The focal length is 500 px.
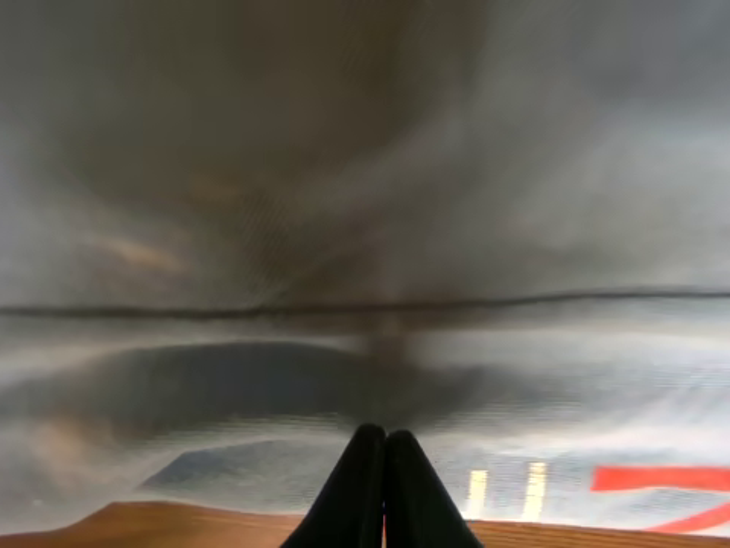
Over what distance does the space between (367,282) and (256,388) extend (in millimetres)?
36

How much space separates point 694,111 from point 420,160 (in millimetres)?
42

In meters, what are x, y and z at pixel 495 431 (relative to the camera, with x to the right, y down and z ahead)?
(0.030, 0.036, 0.111)

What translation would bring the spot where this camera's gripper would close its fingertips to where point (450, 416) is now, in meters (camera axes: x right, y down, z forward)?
(0.015, -0.002, 0.014)

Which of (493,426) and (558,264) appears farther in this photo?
(493,426)

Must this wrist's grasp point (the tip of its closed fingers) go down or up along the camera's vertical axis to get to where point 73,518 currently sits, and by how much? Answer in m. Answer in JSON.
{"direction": "down", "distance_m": 0.030}

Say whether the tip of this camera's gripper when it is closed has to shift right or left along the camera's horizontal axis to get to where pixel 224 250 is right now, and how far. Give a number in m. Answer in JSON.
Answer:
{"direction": "left", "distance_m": 0.028}

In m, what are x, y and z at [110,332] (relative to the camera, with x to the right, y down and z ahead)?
(-0.050, 0.011, 0.099)

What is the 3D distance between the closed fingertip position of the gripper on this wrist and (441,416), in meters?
0.019

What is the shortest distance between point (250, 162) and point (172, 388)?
0.055 meters

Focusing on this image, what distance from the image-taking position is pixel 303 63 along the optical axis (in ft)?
0.230

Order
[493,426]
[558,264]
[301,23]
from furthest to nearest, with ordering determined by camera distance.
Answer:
[493,426]
[558,264]
[301,23]

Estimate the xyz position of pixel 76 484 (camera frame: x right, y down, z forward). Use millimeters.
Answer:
(-71, 52, 124)

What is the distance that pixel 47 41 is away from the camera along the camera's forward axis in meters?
0.070

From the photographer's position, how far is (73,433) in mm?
114

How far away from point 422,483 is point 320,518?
0.63 inches

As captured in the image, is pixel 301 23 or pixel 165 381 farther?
pixel 165 381

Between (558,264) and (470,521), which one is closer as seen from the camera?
(558,264)

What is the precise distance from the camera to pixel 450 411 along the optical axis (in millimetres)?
108

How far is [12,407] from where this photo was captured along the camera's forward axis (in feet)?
0.362

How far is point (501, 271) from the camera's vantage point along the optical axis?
8.8 cm

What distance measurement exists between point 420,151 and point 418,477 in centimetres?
4.9

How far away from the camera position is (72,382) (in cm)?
10.6

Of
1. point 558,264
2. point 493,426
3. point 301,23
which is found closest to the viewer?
point 301,23

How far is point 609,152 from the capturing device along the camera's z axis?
0.076 meters

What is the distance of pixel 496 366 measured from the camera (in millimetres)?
101
